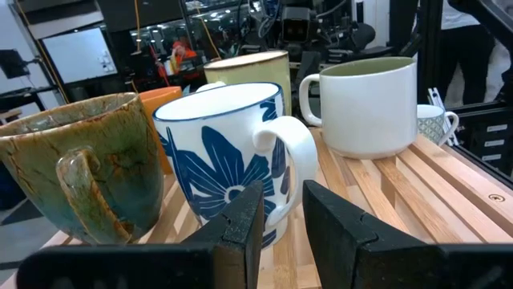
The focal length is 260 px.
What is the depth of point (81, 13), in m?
4.020
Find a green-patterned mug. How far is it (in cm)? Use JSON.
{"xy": [78, 156], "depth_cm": 14.5}
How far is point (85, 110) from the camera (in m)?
0.235
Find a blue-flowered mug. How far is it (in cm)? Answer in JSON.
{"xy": [228, 136], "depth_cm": 14.0}
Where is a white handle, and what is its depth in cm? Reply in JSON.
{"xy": [285, 128], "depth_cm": 13.2}
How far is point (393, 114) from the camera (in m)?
0.255
